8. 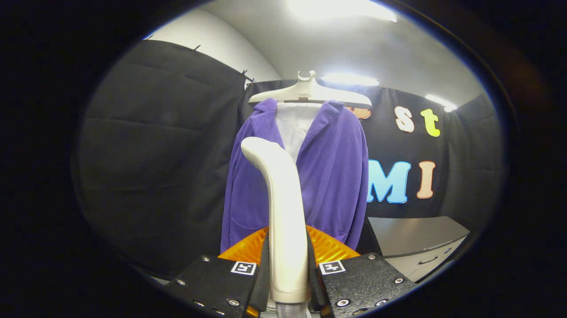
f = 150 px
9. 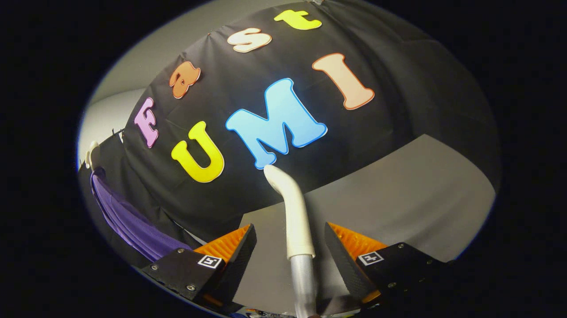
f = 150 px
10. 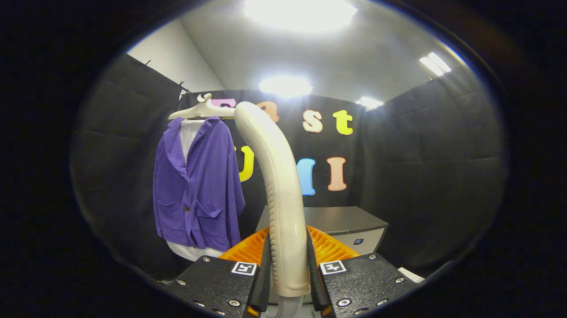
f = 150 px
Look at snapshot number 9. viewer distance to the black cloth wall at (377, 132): 56 cm
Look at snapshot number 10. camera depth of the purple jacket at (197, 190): 43 cm
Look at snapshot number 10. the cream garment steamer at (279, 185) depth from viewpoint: 12 cm
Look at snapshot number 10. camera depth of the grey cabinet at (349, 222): 49 cm
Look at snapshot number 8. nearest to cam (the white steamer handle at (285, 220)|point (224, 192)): the white steamer handle at (285, 220)
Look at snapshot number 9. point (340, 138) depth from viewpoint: 58 cm
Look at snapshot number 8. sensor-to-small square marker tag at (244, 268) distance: 6 cm
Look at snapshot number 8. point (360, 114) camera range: 84 cm
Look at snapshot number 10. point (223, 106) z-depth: 102 cm
